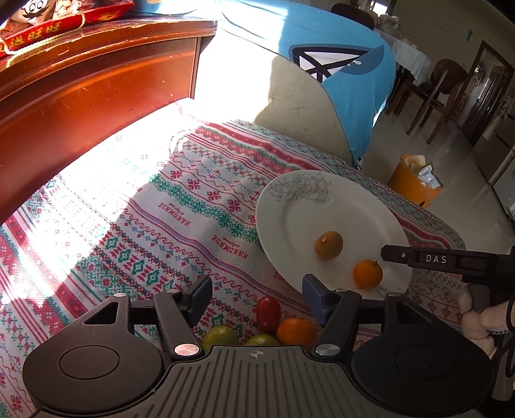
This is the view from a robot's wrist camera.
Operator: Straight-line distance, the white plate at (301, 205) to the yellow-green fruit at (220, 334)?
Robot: about 6.7 inches
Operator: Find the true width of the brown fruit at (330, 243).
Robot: about 1.1 inches
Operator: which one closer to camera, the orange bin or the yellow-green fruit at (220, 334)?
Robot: the yellow-green fruit
